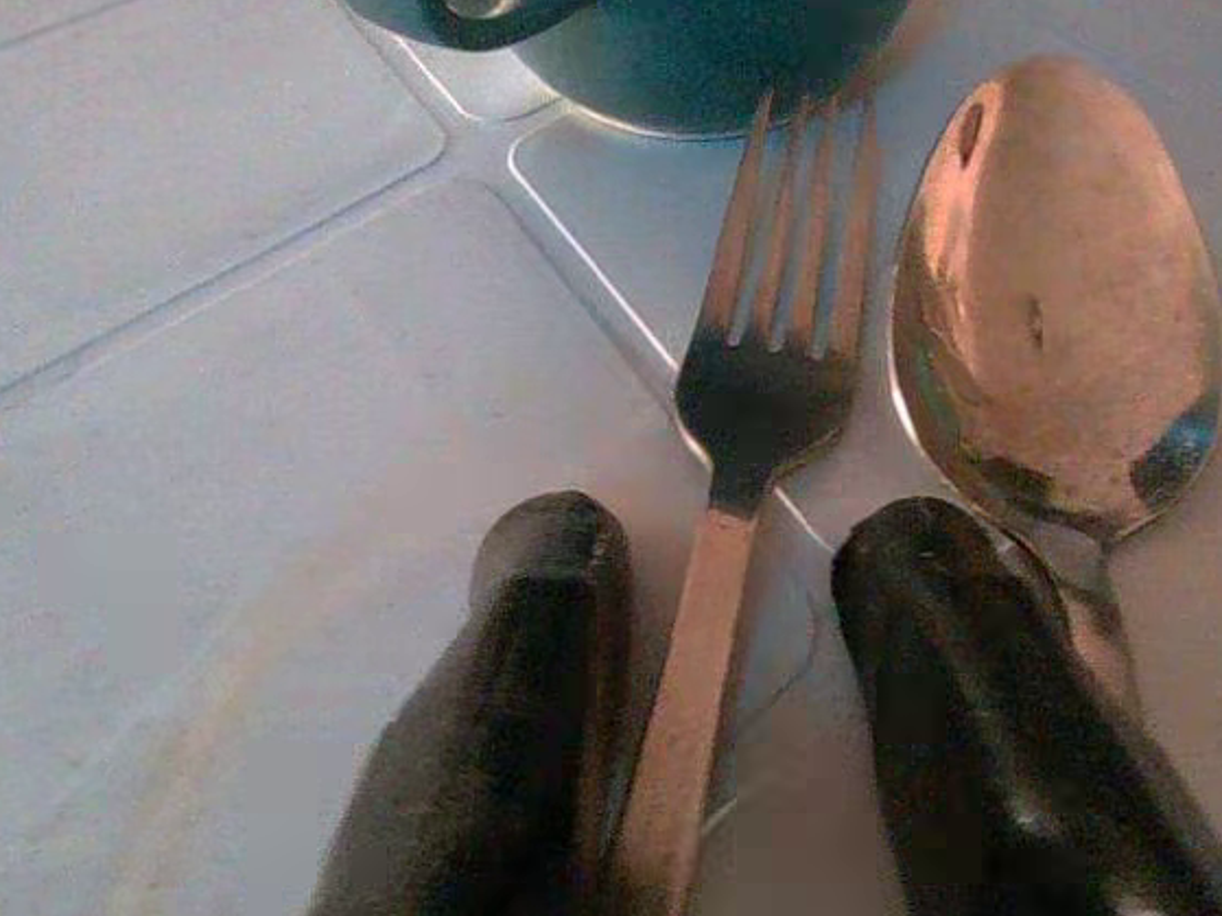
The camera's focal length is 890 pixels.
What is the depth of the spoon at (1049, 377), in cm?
10.5
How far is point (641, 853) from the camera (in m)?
0.081
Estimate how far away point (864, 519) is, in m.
0.104
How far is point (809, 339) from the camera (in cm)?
11.7
